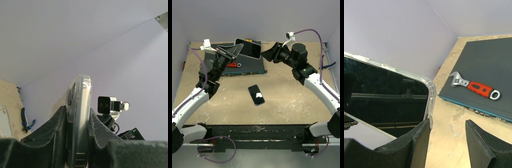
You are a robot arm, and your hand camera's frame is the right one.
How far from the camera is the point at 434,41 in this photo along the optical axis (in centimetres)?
81.5

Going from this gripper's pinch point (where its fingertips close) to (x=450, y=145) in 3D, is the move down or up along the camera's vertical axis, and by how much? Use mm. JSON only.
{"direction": "down", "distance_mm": 190}

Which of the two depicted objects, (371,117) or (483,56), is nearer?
(371,117)

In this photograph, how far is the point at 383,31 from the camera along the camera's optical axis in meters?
0.690

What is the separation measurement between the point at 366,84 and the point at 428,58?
2.151 ft

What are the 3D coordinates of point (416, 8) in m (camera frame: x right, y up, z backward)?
(-0.051, 0.355, -0.735)

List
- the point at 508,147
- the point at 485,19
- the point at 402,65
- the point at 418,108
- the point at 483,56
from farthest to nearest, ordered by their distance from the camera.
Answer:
the point at 402,65 → the point at 485,19 → the point at 483,56 → the point at 418,108 → the point at 508,147

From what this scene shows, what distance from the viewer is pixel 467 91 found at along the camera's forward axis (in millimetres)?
535

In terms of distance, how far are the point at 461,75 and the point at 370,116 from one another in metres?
0.467

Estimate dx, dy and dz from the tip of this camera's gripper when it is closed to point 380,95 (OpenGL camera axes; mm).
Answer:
(-71, 16, -29)

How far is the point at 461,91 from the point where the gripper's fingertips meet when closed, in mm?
426

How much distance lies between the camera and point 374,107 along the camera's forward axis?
0.182m

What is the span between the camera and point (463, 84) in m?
0.552

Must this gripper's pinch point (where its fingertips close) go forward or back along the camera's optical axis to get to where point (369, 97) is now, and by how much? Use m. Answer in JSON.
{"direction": "forward", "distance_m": 0.037}

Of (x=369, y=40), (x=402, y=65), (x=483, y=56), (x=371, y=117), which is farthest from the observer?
(x=402, y=65)

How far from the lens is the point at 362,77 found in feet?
0.591

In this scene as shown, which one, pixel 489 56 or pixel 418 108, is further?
pixel 489 56

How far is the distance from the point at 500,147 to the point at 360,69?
161mm

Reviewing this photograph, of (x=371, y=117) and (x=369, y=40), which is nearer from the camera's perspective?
(x=371, y=117)

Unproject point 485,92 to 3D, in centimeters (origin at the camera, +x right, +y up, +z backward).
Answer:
(18.0, -2.6, -45.9)

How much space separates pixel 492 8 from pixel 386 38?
45.6cm

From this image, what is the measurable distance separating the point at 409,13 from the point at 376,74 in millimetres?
636

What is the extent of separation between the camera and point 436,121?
645mm

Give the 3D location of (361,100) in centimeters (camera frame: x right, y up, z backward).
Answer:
(-7.7, -2.0, -19.0)

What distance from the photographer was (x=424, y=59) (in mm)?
808

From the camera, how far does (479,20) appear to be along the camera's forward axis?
0.630 m

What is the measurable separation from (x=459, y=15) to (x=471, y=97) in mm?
405
